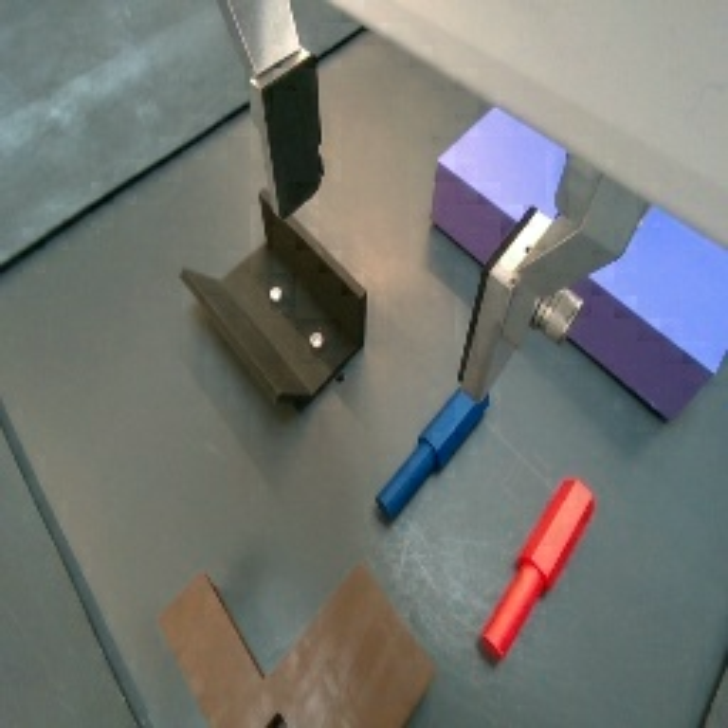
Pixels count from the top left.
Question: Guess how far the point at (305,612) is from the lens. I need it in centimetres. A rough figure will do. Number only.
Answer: 27

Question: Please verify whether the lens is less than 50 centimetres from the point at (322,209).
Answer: yes

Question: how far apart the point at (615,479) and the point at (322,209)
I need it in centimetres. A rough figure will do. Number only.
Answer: 30

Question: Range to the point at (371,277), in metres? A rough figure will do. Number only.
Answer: 0.39

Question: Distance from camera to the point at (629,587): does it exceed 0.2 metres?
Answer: yes

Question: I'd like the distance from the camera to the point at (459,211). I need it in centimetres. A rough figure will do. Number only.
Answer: 38

